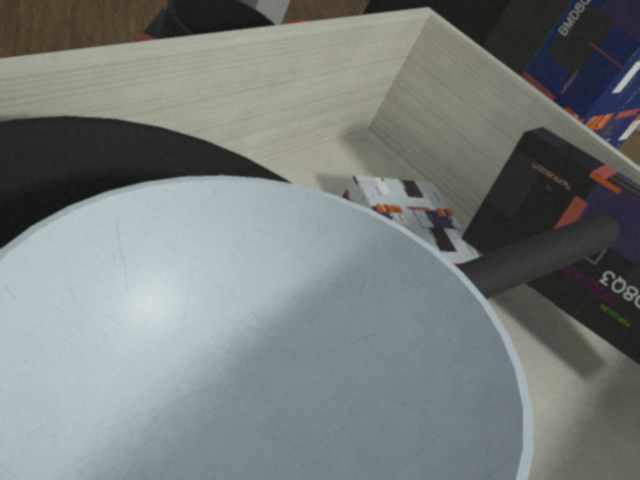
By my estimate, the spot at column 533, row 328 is 49.9 centimetres from the camera.
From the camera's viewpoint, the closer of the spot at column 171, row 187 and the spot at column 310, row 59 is the spot at column 171, row 187.
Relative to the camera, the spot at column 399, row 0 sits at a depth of 231.7 centimetres.
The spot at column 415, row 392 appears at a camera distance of 25.6 centimetres.
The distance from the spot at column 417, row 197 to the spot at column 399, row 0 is 198.1 centimetres.
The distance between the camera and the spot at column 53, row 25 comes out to 182.3 centimetres.
